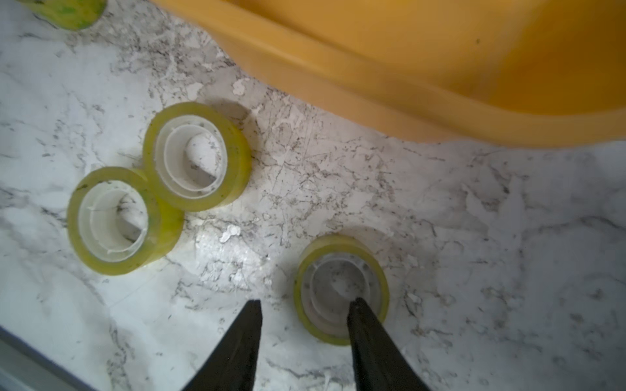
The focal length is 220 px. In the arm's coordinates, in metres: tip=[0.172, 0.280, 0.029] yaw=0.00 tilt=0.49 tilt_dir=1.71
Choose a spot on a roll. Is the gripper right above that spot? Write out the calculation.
Roll: pixel (116, 245)
Spot straight below the gripper: (308, 306)
Error right in the image ≈ -0.097 m
Error up in the image ≈ 0.025 m
Image right, in the arm's axes = (cos(yaw), sin(yaw)) = (cos(0.00), sin(0.00)) = (1.000, 0.000)
Image up, in the arm's axes = (-sin(yaw), cos(yaw)) = (0.000, 1.000)
Move = error right × image right + error up × image up = -0.097 × (1.000, 0.000) + 0.025 × (0.000, 1.000) = (-0.097, 0.025) m
Goal = tip + move = (0.172, 0.280) + (-0.097, 0.025) = (0.075, 0.305) m
Distance to move = √((-0.097)² + 0.025²) = 0.100 m
Lined up (within 0.02 m)? 0.100 ≥ 0.02, so no
